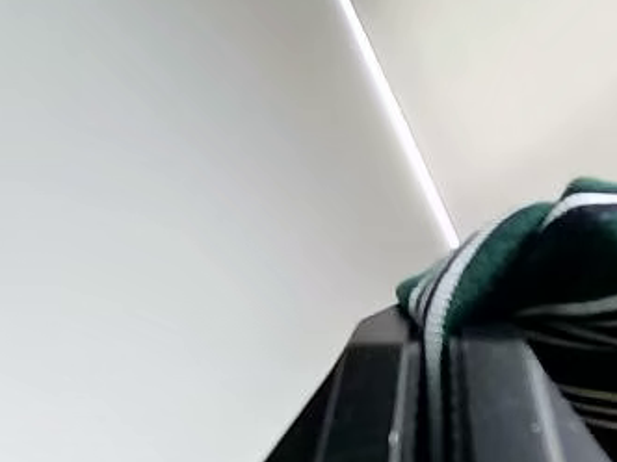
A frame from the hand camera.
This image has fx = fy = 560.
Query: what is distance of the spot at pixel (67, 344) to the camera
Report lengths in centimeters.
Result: 72.7 cm
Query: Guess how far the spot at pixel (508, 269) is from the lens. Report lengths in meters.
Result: 0.081 m
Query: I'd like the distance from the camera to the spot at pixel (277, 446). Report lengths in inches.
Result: 2.6 in
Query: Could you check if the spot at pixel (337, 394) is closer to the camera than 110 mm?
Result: Yep
